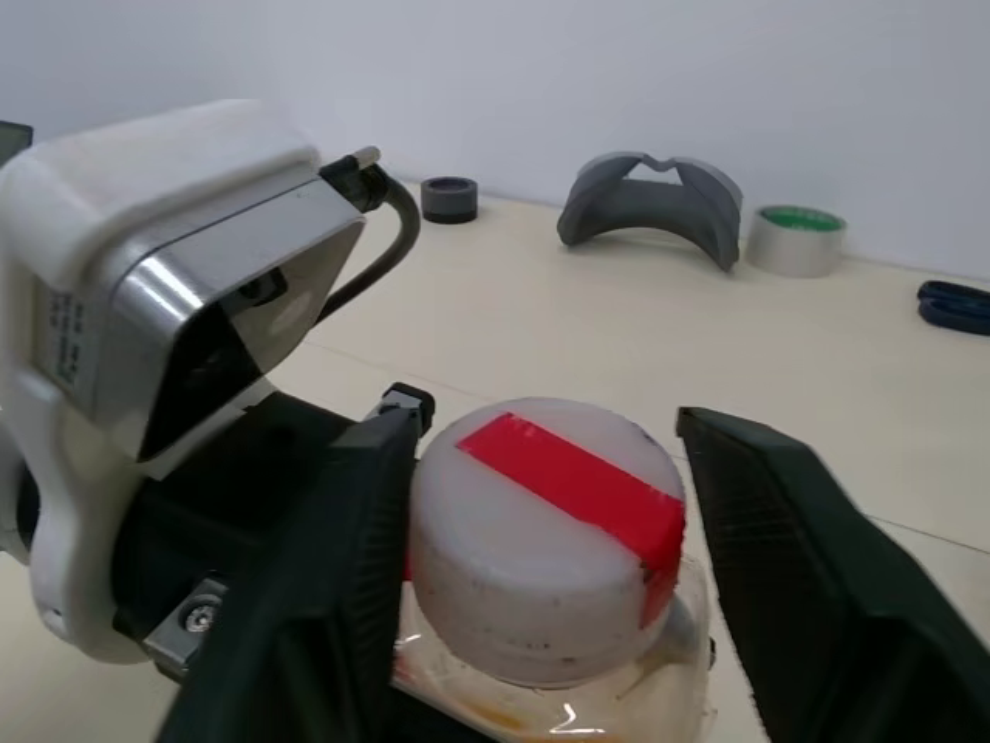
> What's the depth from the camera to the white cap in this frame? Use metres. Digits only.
0.075
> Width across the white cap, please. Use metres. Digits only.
0.037
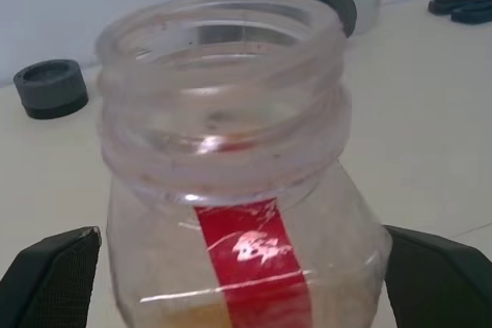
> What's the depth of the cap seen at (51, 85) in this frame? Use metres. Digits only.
0.349
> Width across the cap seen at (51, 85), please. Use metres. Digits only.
0.056
